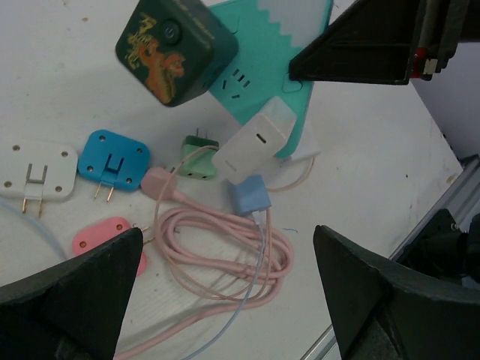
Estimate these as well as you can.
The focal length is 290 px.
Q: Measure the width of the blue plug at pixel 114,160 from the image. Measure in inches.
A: approximately 2.5 in
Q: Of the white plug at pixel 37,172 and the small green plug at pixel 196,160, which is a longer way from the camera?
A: the small green plug
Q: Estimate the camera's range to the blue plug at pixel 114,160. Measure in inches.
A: approximately 12.1 in
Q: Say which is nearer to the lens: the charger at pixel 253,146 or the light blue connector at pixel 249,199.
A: the charger
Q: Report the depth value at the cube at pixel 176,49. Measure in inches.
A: approximately 7.0 in
